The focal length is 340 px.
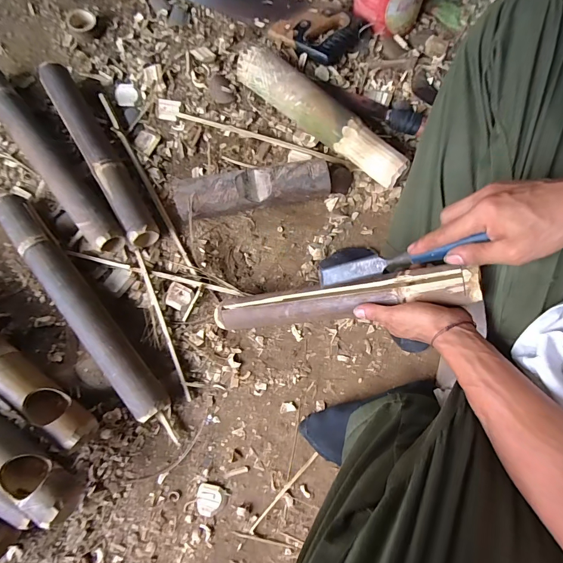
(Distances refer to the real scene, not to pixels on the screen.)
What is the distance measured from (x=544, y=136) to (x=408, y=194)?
17.8 centimetres

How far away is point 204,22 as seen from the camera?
76.0 cm

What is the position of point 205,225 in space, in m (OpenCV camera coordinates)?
(-0.140, -0.103, 0.653)

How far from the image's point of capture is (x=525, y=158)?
1.228 ft

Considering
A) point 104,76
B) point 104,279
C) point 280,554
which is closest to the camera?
point 280,554

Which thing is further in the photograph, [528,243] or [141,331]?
[141,331]

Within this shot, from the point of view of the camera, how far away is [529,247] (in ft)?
0.953

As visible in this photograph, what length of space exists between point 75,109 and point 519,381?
31.06 inches

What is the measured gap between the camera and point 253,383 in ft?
1.922

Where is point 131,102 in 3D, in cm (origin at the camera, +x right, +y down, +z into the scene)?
(-29.3, -34.8, 71.2)

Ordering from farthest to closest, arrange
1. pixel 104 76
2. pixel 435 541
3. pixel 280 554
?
pixel 104 76, pixel 280 554, pixel 435 541

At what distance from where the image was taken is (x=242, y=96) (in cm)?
71.1

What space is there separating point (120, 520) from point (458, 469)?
0.538m

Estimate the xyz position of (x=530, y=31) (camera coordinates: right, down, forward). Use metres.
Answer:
(0.260, -0.258, 0.365)

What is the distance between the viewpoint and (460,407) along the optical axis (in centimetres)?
32.8

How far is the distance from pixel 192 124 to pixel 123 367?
0.472m

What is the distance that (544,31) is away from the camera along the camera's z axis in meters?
0.363

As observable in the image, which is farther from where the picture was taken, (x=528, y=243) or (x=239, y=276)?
(x=239, y=276)

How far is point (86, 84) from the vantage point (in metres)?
0.723

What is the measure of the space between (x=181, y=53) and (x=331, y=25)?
30.5 cm

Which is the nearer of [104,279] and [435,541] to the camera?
[435,541]

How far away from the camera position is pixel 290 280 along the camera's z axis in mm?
629

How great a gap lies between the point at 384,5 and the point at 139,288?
27.18 inches
